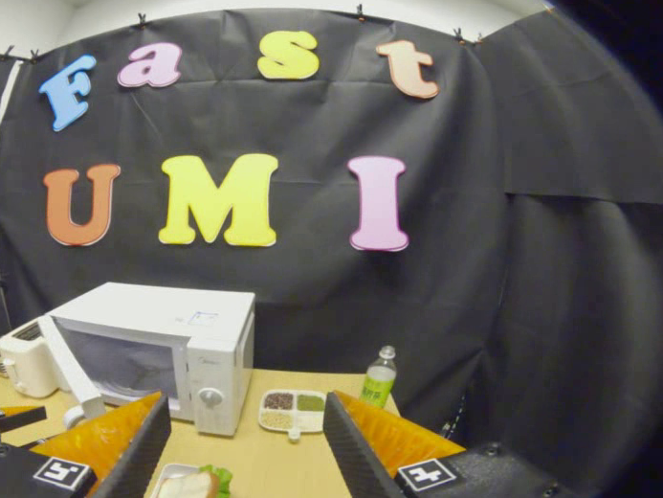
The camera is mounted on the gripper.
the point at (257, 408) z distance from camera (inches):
23
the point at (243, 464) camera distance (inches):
16
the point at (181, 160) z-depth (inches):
32
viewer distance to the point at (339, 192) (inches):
34
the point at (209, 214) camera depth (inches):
33
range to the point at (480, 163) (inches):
35
